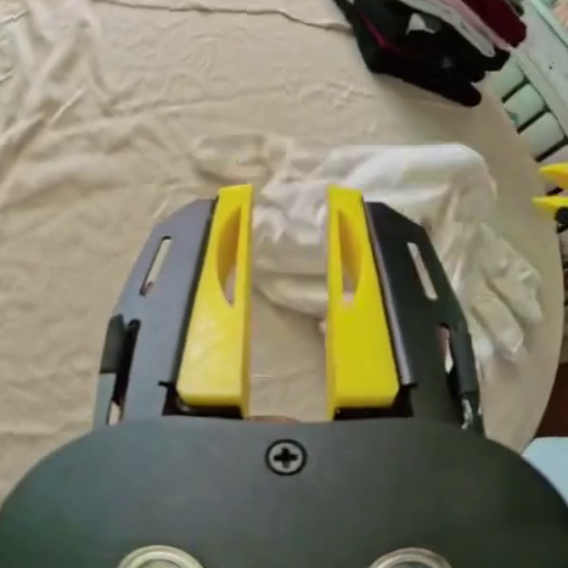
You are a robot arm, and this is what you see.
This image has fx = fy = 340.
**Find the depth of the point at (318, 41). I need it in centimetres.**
Looks like 44.3 centimetres.

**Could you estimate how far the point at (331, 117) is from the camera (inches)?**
It's 15.9 inches away.

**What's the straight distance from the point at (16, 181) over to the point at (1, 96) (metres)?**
They're about 0.110 metres apart.

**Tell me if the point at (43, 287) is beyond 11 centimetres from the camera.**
Yes.

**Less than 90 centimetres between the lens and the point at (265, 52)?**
Yes.

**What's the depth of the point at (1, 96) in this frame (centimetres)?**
Somewhere near 23.7 centimetres.

